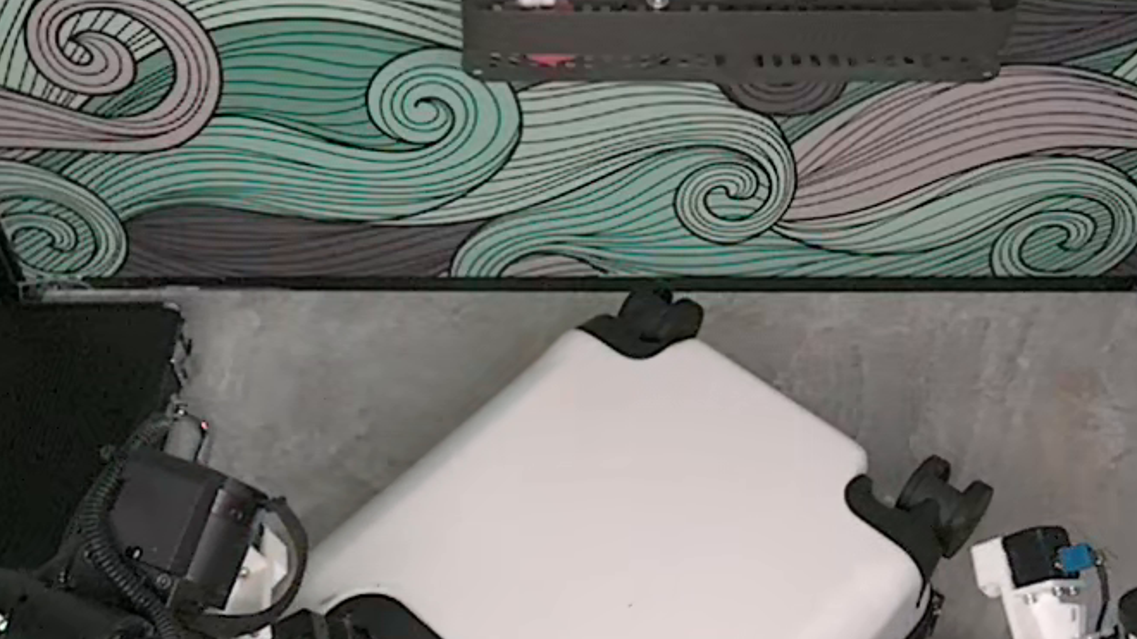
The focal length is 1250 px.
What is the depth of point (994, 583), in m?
0.704
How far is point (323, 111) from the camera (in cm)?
113.1
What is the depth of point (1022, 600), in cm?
69.4
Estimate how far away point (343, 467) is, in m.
1.097
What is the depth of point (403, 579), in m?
0.793
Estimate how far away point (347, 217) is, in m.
1.225
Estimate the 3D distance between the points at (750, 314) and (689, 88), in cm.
22.4
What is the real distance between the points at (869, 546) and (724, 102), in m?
0.502
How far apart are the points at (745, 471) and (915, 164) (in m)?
0.489
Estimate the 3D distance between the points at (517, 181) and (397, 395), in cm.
23.2
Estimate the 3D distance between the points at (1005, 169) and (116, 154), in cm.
83.3
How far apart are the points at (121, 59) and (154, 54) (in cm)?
3.2
